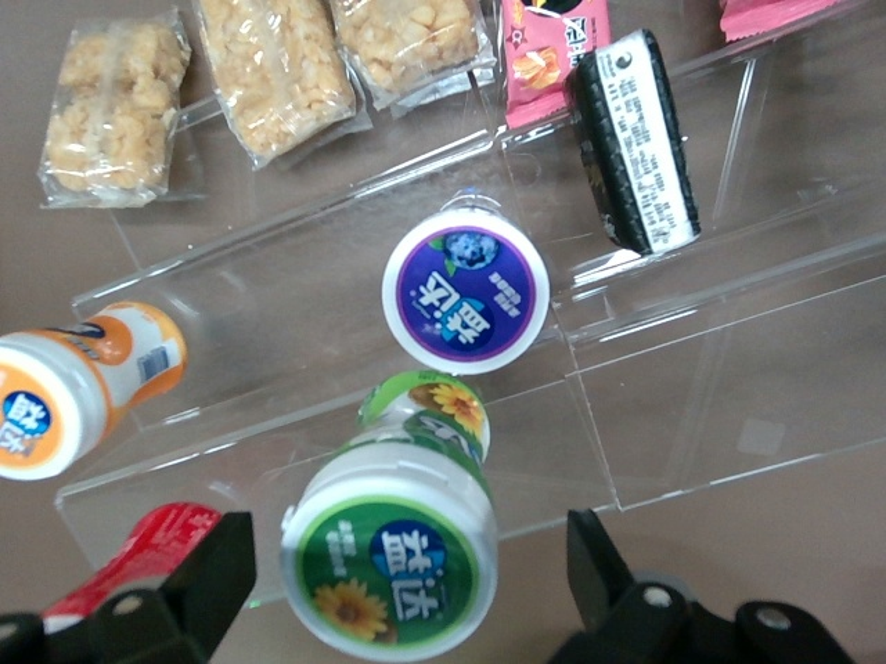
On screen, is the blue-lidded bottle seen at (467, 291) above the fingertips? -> Yes.
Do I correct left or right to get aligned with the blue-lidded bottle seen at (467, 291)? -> Right.
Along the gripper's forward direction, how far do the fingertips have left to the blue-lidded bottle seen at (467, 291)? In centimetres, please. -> Around 2.6 centimetres forward.
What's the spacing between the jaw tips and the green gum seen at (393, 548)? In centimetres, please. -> Around 2.6 centimetres to the green gum seen at (393, 548).
